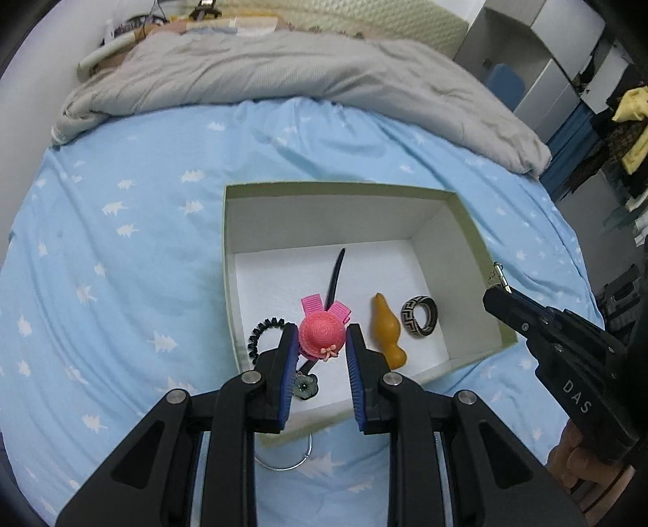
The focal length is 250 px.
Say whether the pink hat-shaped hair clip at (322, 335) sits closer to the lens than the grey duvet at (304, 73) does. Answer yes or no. Yes.
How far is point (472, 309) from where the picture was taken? About 236 mm.
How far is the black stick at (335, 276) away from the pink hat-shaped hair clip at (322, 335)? About 159 mm.
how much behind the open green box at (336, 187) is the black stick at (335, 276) About 75 mm.
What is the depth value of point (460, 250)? About 248 mm.
